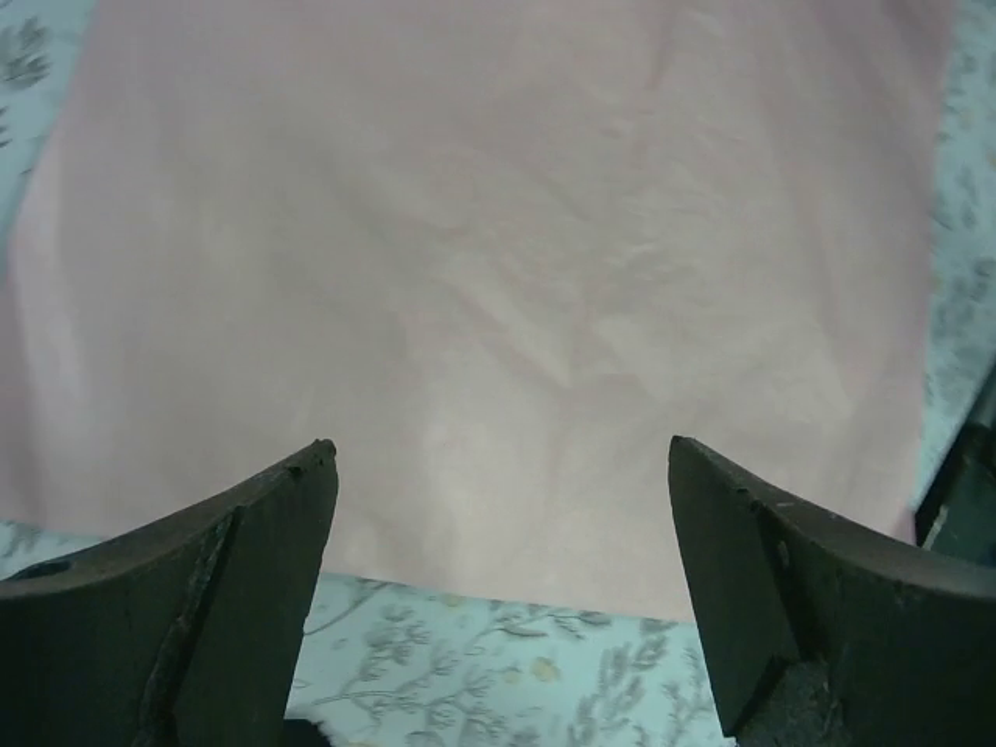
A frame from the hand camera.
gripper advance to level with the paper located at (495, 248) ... 18 centimetres
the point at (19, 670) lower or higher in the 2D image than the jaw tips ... lower
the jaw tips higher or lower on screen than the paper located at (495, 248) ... lower
